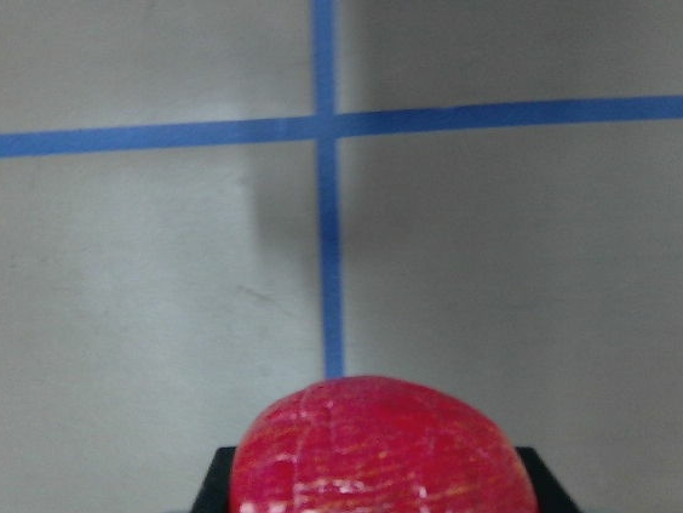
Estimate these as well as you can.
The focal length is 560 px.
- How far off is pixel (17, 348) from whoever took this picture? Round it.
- It's about 11 inches away.
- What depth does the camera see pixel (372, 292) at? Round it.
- 10 inches from the camera.
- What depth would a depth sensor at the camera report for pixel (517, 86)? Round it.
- About 10 inches from the camera.
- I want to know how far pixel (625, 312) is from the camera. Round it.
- Roughly 11 inches from the viewpoint.
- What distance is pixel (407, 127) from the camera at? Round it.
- Somewhere near 10 inches.
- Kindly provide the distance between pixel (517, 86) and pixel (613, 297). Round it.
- Looks like 4 inches.
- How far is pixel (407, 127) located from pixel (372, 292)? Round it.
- Close to 3 inches.
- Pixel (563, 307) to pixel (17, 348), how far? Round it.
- They're about 10 inches apart.
